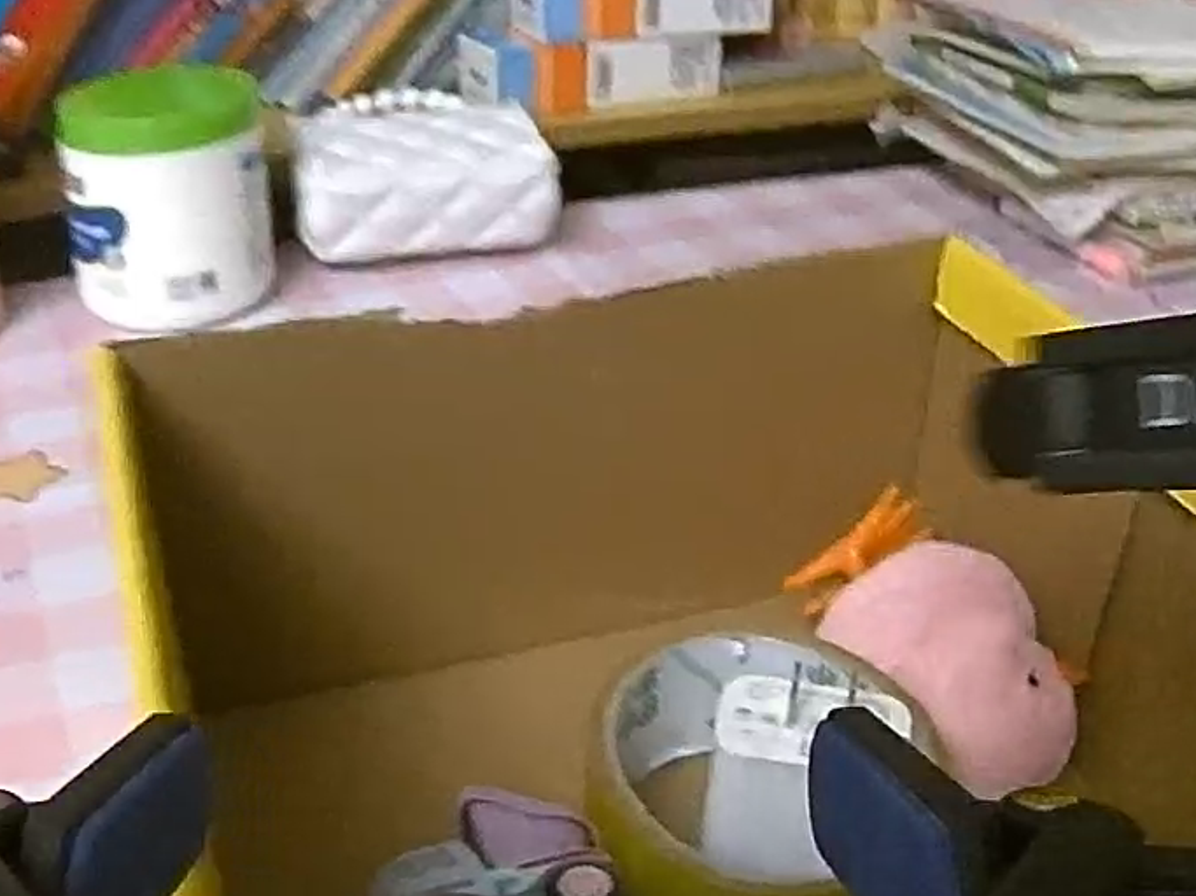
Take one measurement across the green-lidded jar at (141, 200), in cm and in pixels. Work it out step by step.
Real span ≈ 9.0 cm
Endpoints: (67, 207), (270, 189)
Span in pixels = √((270 - 67)² + (207 - 189)²) = 204 px
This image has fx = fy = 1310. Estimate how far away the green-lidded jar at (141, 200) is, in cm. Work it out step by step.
Distance = focal length · real span / span in pixels = 1310 · 9.0 / 204 = 57.8 cm
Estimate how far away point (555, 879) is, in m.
0.26
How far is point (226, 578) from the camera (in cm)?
33.7
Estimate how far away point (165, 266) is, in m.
0.55
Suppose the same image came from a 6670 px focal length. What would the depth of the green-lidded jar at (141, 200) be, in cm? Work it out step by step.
Distance = focal length · real span / span in pixels = 6670 · 9.0 / 204 = 294.3 cm
